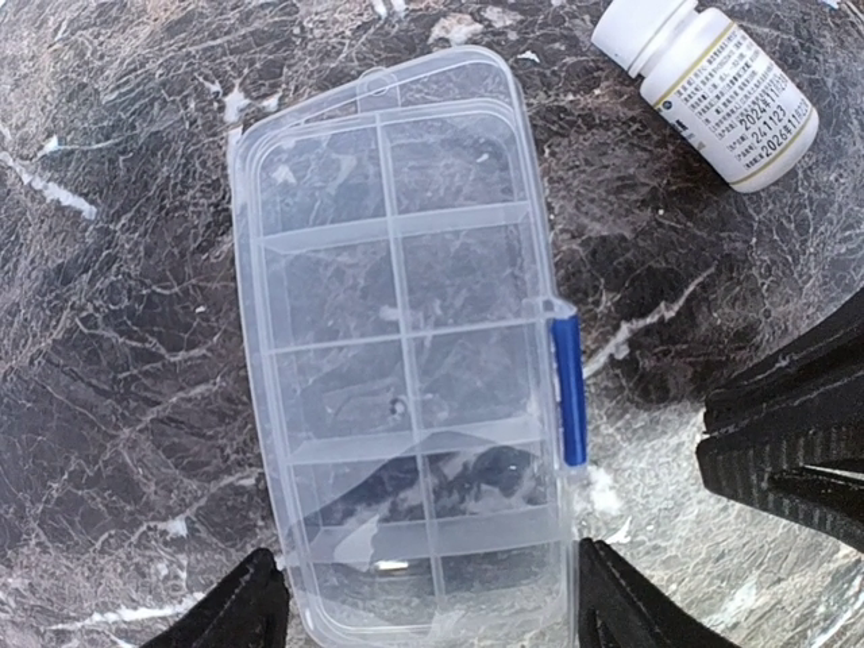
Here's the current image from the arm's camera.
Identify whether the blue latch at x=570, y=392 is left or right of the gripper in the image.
right
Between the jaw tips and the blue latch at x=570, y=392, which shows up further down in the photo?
the jaw tips
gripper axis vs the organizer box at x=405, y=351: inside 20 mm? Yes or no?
no
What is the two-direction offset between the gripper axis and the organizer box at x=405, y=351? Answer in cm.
left by 0.6 cm; up by 3.5 cm
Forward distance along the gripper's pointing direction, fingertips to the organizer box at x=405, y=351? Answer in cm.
3.9 cm
